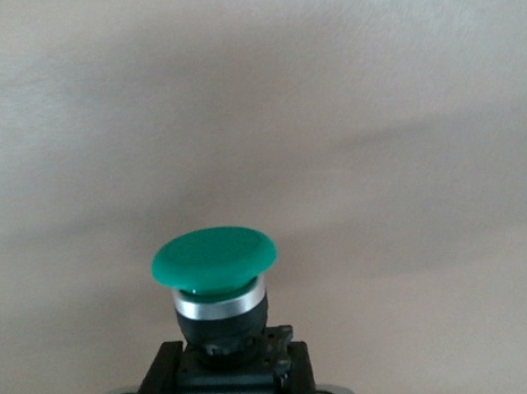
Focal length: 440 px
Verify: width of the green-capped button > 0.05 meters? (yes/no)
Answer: no
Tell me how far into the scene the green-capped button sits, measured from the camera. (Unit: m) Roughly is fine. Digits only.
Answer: 0.13
